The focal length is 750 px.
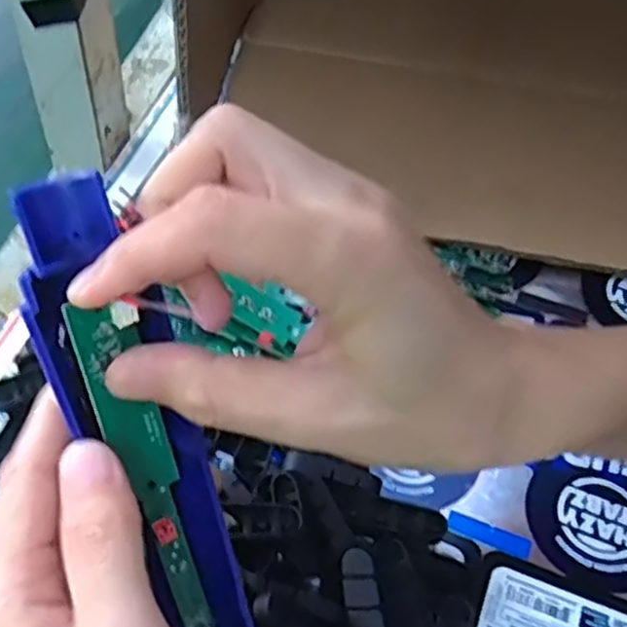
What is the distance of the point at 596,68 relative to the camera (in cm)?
72.3

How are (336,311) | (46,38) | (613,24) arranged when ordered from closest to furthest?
(336,311) → (46,38) → (613,24)

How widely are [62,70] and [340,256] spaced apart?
0.301 m

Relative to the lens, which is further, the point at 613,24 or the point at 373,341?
the point at 613,24

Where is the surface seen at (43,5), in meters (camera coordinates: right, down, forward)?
(-0.143, -0.161, 0.393)

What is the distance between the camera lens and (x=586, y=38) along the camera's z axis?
27.70 inches

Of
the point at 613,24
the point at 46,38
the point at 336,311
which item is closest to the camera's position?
the point at 336,311

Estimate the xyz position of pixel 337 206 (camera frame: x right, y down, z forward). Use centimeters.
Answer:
(0.6, -2.8, 19.9)

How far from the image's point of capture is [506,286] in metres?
0.443

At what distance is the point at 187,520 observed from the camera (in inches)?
9.56

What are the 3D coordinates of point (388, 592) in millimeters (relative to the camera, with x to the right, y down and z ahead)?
(32, 122, 326)

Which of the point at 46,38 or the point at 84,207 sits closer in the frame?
the point at 84,207

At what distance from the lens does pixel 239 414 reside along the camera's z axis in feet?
0.685

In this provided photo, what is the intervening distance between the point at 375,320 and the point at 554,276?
28.4cm

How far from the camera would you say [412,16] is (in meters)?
0.734

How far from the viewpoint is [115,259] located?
0.623ft

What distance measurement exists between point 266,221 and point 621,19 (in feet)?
2.024

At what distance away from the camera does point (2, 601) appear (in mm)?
191

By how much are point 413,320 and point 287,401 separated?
4.1cm

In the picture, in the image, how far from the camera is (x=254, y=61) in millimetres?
576

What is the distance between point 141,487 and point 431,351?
101 millimetres

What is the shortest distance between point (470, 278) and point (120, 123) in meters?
0.241
